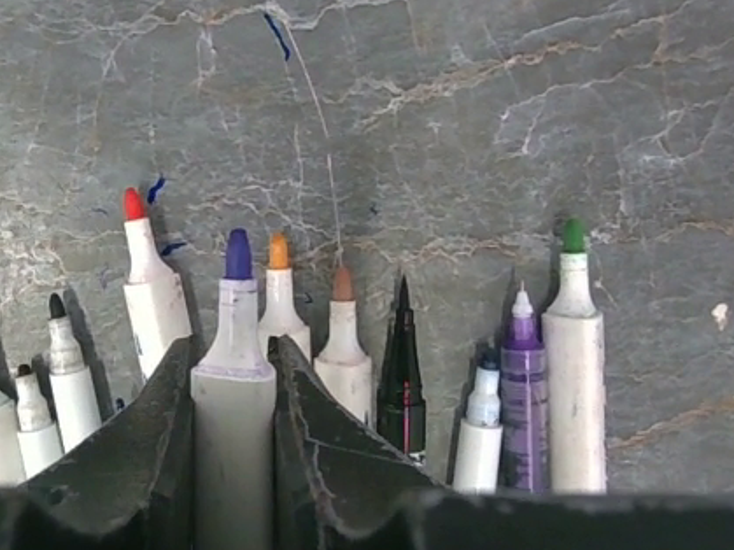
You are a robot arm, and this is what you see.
Question: How far off is the surface at [649, 307] from whoever took this picture, in centimeters? Round it.
Answer: Looks like 18 cm.

Question: How far into the scene is the surface at [477, 458], counting from the camera, in centimeters? Round it.
Answer: Depth: 17 cm.

Question: how far the surface at [48, 174] from the surface at [179, 181]
Answer in centimeters. Round it.
Answer: It's about 3 cm.

Question: How much distance separates the camera from the surface at [179, 181], in centimeters? Round it.
Answer: About 16 cm from the camera.

Question: How far into the scene is the surface at [314, 162], counting from the camera, in centimeters? Round it.
Answer: Estimated at 17 cm.

Question: distance camera the surface at [128, 284]
Answer in centimeters. Round it.
Answer: It's roughly 16 cm from the lens.

Question: Say whether the surface at [48, 174] is located less than 10 cm from the camera that shot this. Write 1 for yes and 0 for no.
Answer: 0

